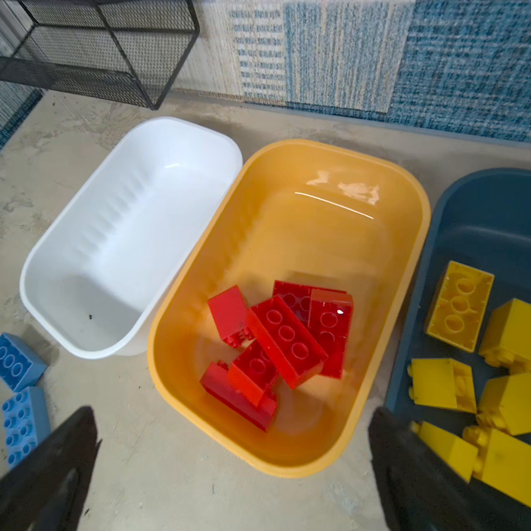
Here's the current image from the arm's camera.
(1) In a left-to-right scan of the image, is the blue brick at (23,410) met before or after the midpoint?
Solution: before
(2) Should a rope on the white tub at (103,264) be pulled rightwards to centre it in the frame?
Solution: yes
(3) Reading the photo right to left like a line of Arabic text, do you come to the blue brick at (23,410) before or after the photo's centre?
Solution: after
